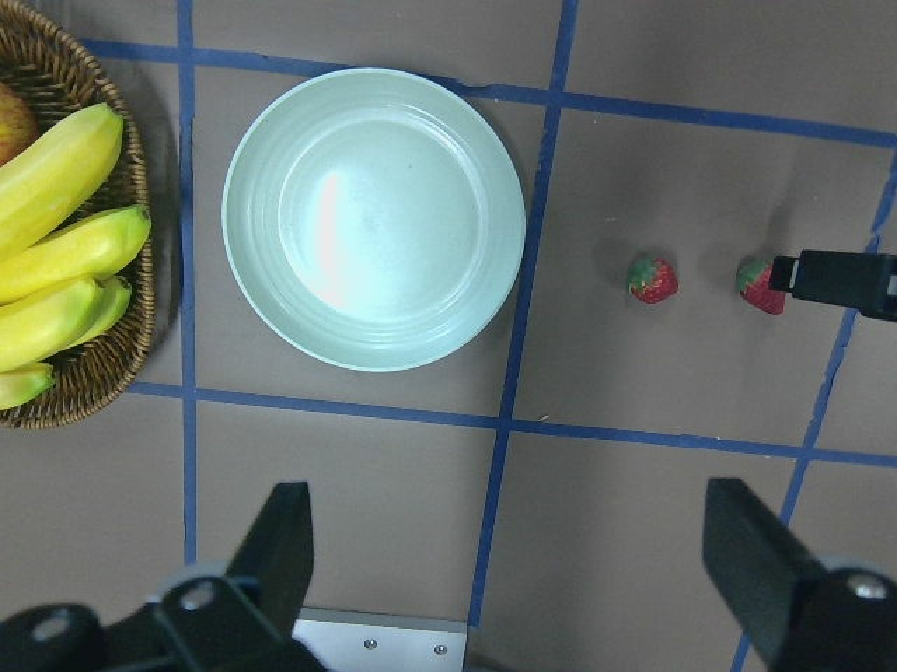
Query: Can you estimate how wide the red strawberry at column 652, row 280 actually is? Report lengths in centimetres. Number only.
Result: 3.1
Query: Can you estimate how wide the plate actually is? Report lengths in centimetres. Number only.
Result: 19.6
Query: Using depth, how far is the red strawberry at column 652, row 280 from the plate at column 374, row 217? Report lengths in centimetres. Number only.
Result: 19.1
